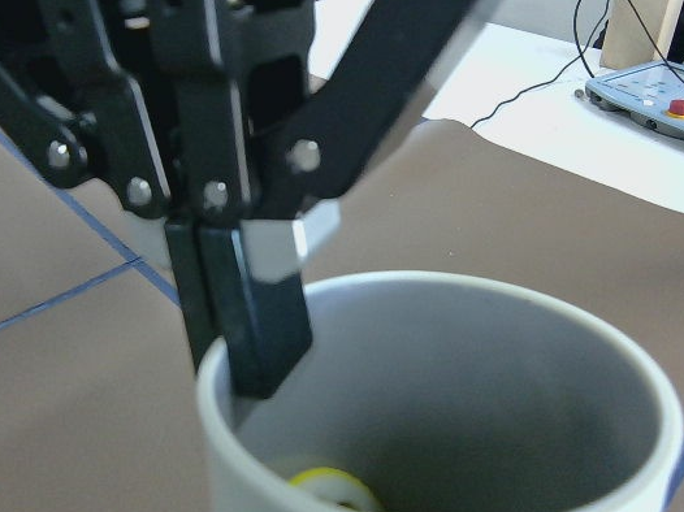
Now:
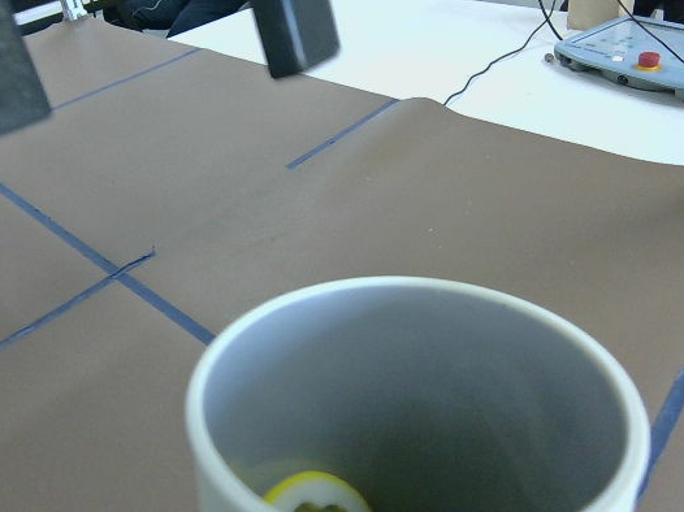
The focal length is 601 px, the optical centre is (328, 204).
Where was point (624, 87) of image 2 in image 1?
[652, 132]
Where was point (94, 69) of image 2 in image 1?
hidden
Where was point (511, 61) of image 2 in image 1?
[541, 93]
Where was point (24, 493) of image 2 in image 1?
[25, 470]
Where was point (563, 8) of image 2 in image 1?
[597, 45]
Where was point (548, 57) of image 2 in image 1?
[578, 93]
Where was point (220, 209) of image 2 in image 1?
hidden
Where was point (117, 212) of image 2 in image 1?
hidden
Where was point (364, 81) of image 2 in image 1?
hidden
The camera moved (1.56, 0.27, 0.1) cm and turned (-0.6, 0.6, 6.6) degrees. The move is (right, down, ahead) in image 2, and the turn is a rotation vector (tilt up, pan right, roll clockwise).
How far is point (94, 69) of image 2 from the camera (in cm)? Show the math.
Same point in image 1: hidden, so can't triangulate
Depth by eye ≈ 96.5 cm
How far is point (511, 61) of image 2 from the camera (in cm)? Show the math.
Same point in image 1: (541, 93)
Lens distortion: small
Corrected for the turn = (541, 93) rotated by (0.6, -0.6, -6.6) degrees = (520, 64)
Parallax in x = 520 − 511 = 9 px, too small to triangulate
Depth by eye ≈ 106.4 cm
